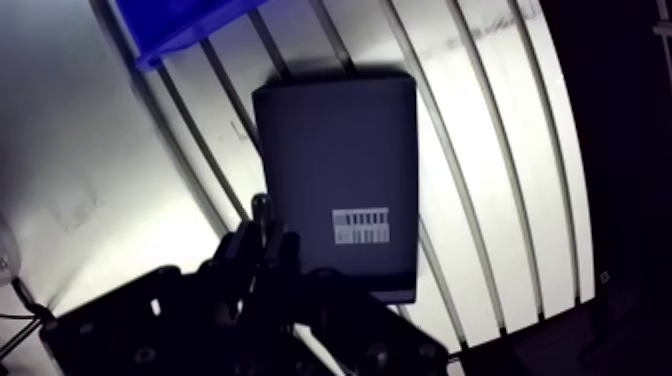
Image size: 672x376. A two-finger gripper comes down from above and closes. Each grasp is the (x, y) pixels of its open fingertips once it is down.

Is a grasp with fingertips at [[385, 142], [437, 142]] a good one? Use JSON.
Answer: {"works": true}

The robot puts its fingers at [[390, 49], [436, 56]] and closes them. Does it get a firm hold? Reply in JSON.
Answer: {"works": false, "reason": "misses"}

